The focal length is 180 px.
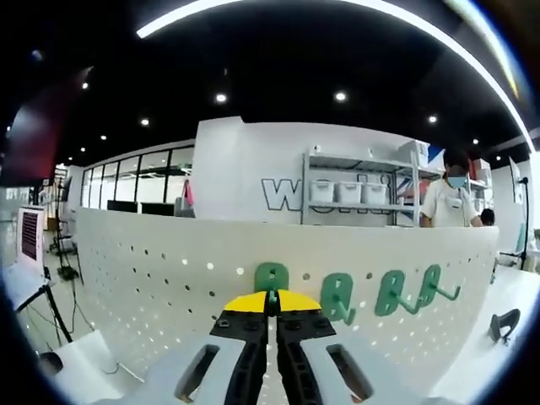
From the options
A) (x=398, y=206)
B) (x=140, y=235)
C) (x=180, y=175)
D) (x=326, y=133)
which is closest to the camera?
(x=140, y=235)

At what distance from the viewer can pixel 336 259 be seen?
0.122m

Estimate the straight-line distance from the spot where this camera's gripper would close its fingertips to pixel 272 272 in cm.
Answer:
1.4

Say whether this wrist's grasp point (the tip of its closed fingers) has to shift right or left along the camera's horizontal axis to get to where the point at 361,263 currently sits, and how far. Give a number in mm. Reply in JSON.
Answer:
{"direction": "right", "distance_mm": 56}

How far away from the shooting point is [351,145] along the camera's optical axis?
243.8cm

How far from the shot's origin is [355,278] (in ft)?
0.392

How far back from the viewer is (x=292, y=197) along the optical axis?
250.9cm

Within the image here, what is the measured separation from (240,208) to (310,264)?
2473 mm

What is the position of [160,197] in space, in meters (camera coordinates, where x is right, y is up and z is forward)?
(-2.364, 0.230, 3.243)

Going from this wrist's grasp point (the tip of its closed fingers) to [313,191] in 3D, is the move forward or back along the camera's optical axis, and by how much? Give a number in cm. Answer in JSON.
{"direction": "forward", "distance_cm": 182.6}

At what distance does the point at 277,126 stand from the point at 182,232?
2.746m

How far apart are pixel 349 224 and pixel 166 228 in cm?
257.3

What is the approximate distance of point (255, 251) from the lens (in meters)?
0.129

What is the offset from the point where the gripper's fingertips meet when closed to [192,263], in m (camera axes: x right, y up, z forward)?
(-0.079, 0.009, 0.008)

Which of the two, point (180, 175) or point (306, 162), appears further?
point (180, 175)

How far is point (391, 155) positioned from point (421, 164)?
2.027 feet

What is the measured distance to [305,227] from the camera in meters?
0.125

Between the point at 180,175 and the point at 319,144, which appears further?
the point at 180,175

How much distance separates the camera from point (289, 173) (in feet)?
8.251

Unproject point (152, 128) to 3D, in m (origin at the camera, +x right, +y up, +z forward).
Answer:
(-2.548, 1.698, 2.870)

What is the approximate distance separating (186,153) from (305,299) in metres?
3.784

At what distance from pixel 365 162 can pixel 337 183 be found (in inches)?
20.75

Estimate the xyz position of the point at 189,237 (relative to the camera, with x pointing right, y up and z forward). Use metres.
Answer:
(-0.069, -0.024, 0.136)

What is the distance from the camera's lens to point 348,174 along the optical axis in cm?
244.8

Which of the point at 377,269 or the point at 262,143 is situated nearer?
the point at 377,269

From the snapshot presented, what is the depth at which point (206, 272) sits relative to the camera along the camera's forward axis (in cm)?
13.4

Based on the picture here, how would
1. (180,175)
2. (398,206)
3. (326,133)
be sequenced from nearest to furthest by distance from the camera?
(398,206), (326,133), (180,175)
